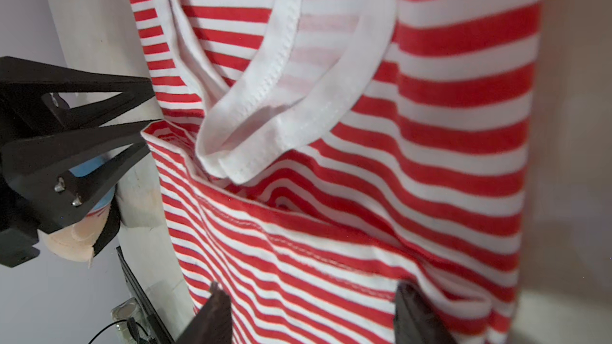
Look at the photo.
Is the gripper pointing at the striped cloth located at (393, 199) tightly enough, meaning within 0.022 m? (Y/N)

N

Need depth of the striped cloth located at (393, 199) from the camera.

Approx. 0.092 m

